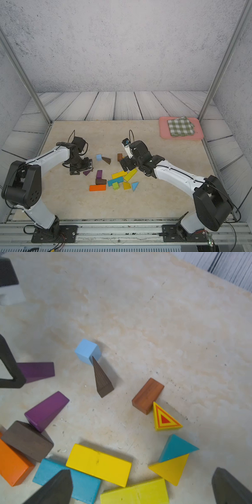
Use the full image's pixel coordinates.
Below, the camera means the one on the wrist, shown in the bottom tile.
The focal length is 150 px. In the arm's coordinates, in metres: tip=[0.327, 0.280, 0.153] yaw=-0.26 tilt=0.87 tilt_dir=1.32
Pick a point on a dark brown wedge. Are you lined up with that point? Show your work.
Dark brown wedge: at (102, 380)
Going straight down, the gripper lands at: (144, 463)
Error right in the image ≈ -0.068 m
Error up in the image ≈ 0.111 m
Image right, in the arm's axes = (cos(yaw), sin(yaw)) = (cos(-0.26), sin(-0.26)) = (0.966, -0.257)
Image up, in the arm's axes = (-sin(yaw), cos(yaw)) = (0.257, 0.966)
Move = error right * image right + error up * image up = -0.068 * (0.966, -0.257) + 0.111 * (0.257, 0.966) = (-0.037, 0.125) m
Goal = tip + move = (0.327, 0.280) + (-0.037, 0.125) = (0.290, 0.405) m
Distance to move = sqrt((-0.037)^2 + 0.125^2) = 0.130 m
Lined up (within 0.02 m)? 0.130 >= 0.02, so no
